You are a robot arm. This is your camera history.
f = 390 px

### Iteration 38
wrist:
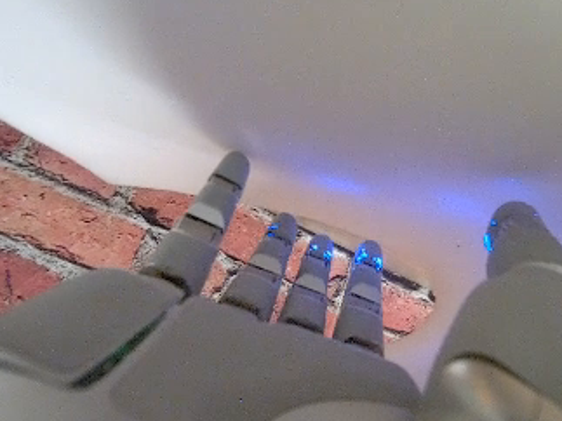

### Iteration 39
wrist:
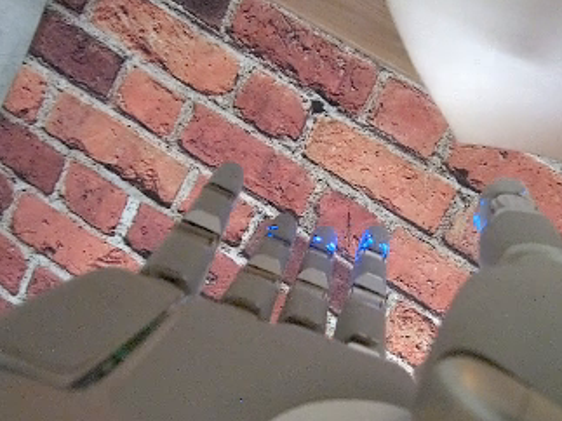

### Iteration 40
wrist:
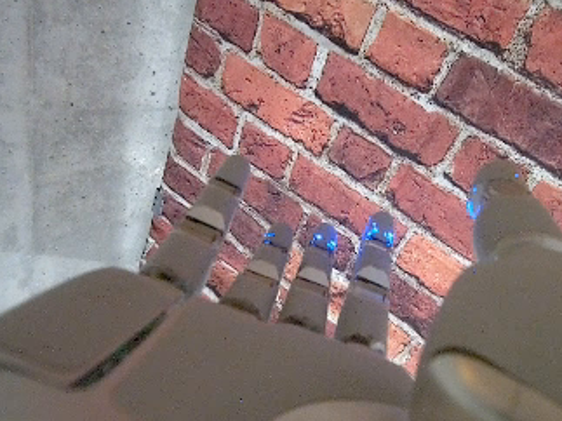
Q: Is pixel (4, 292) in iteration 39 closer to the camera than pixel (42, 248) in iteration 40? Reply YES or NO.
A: YES
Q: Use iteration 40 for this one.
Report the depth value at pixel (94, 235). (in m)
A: 0.801 m

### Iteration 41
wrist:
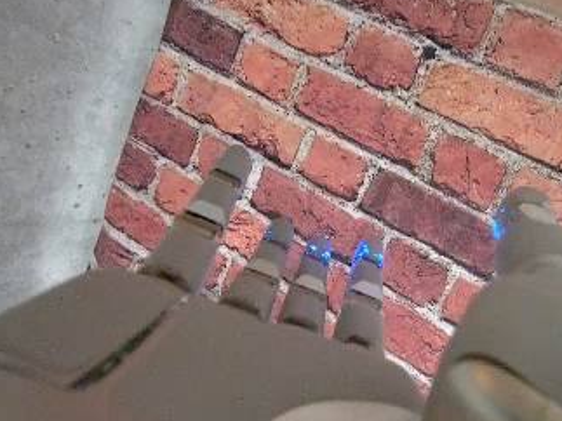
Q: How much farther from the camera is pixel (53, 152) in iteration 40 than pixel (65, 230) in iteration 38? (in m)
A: 0.196 m
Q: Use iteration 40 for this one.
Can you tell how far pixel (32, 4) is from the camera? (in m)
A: 0.520 m
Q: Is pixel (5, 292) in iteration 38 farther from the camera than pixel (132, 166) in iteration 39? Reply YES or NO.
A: NO
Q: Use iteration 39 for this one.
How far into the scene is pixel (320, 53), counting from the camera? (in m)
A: 0.474 m
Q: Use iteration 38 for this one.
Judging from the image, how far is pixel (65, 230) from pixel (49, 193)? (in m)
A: 0.038 m
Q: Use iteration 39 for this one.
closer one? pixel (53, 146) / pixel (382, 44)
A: Pixel (382, 44)
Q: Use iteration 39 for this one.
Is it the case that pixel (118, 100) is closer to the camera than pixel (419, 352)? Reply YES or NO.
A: NO
